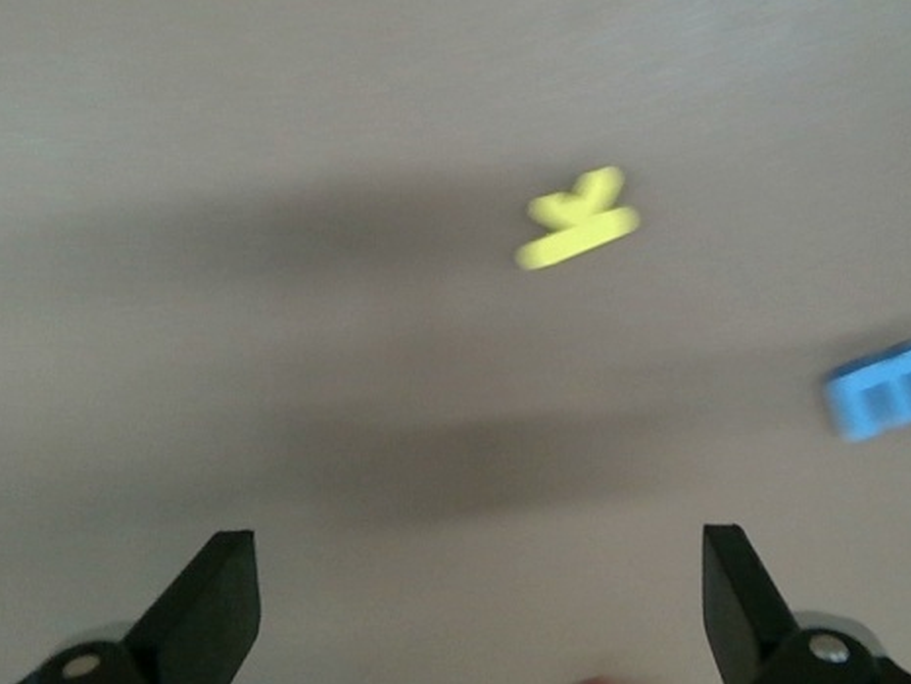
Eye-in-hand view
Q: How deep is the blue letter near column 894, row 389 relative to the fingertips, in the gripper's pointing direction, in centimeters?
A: It's 8 cm.
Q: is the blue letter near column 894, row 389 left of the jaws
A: no
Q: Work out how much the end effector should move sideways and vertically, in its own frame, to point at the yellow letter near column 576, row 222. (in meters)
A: The gripper should go 0.03 m to the right and 0.07 m up.
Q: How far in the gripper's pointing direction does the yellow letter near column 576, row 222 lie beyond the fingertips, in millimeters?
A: That'd be 79 mm.
